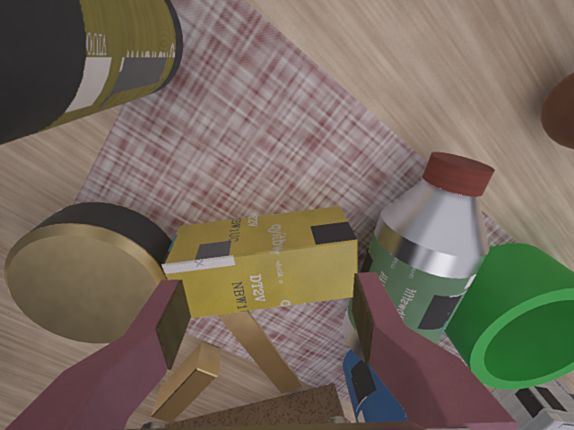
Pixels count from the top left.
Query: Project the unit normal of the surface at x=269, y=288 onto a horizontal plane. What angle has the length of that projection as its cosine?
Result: 90°
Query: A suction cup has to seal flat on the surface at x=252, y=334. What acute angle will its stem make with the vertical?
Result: 0°
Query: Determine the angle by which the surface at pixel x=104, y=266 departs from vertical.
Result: 90°
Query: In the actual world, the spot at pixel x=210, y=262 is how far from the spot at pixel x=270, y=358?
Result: 5.4 inches
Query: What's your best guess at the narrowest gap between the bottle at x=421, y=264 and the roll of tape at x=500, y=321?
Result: 0.8 inches
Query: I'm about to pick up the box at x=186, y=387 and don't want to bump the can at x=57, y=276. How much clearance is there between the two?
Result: 2.0 inches
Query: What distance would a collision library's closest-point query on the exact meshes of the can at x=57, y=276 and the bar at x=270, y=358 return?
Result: 1.2 inches
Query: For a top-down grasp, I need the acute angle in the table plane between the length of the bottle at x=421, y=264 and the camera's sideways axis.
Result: 80°
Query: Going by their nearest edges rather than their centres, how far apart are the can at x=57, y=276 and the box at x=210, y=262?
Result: 0.2 inches
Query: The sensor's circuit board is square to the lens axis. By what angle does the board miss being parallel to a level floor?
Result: 28°
